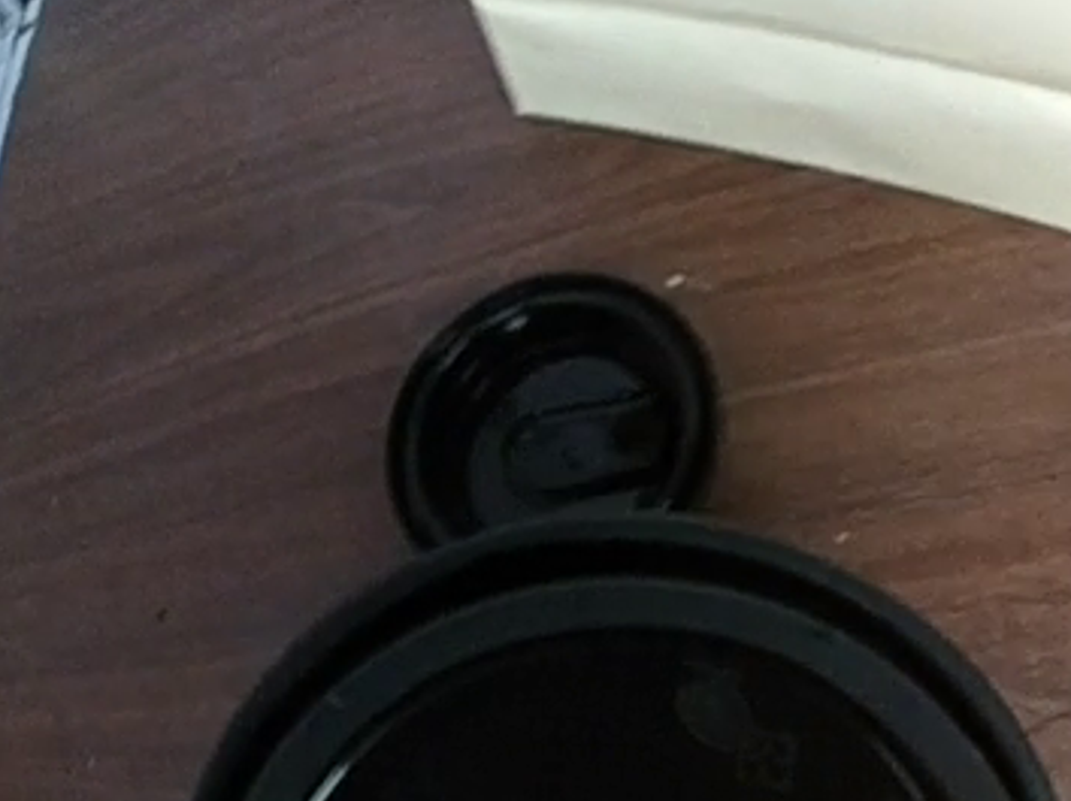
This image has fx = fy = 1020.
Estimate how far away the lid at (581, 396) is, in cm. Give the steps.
Physical size ≈ 8.7 cm
Opposite edges: (390, 426), (710, 376)
Size in the image = √((710 - 390)² + (426 - 376)²) = 324 px
Depth = focal length · physical size / size in the image = 1020 · 8.7 / 324 = 27.4 cm
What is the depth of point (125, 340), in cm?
32.7
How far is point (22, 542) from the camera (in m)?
0.308
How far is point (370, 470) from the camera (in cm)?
29.1
